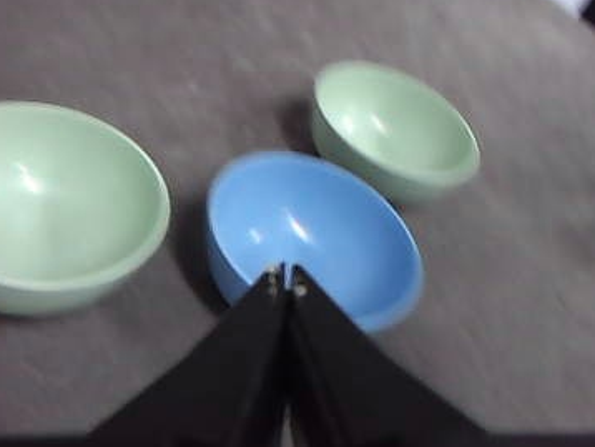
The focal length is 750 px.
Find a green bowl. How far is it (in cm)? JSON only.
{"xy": [384, 125], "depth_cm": 65.2}
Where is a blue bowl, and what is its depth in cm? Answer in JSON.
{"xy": [290, 208], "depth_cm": 51.4}
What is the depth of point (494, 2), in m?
1.031
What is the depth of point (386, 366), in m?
0.095
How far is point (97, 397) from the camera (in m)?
0.386
